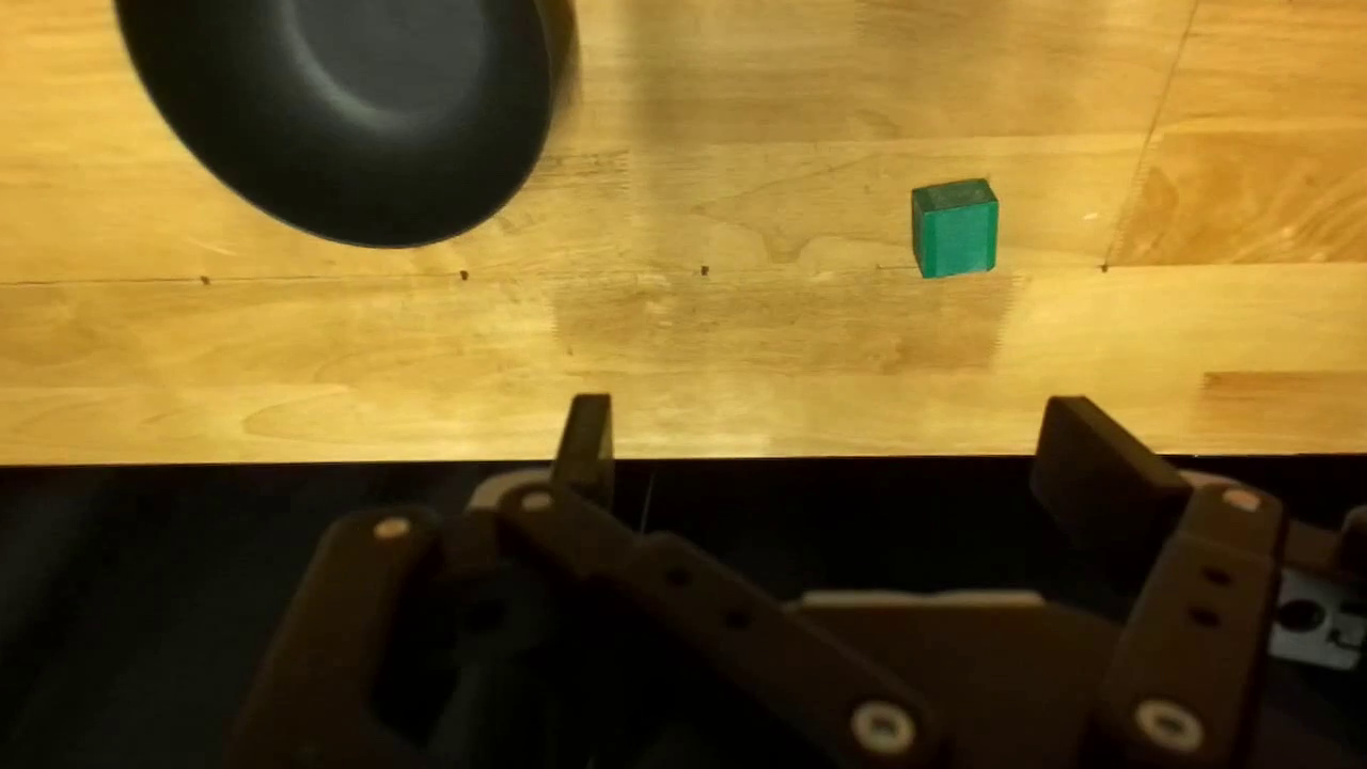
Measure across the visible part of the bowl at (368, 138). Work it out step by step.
Actual size: about 17.7 cm
Edges: (167, 123), (551, 123)
Apparent size = 551 - 167 = 384 px
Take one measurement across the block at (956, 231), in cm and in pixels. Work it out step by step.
Actual size: about 4.8 cm
Edges: (950, 181), (962, 274)
Apparent size = sqrt((962 - 950)^2 + (274 - 181)^2) = 94 px
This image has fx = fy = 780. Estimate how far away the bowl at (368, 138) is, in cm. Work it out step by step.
Depth = focal length * actual size / apparent size = 780 * 17.7 / 384 = 36.0 cm
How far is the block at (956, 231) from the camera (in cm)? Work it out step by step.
Depth = focal length * actual size / apparent size = 780 * 4.8 / 94 = 39.8 cm
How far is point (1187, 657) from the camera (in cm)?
7.6
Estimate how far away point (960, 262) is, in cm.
39.7
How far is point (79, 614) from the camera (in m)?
0.681
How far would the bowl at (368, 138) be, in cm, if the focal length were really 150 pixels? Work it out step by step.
Depth = focal length * actual size / apparent size = 150 * 17.7 / 384 = 6.9 cm
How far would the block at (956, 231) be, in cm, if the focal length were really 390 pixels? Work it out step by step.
Depth = focal length * actual size / apparent size = 390 * 4.8 / 94 = 19.9 cm
